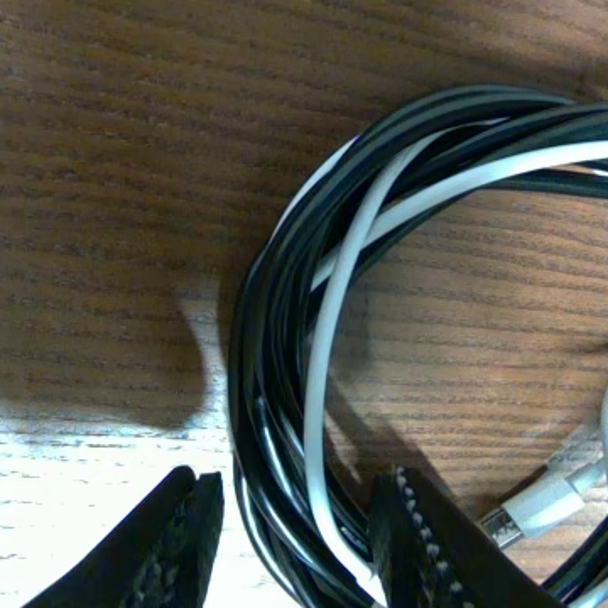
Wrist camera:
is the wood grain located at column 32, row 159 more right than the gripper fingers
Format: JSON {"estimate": false}
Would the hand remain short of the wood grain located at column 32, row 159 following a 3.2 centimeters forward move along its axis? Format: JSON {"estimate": false}
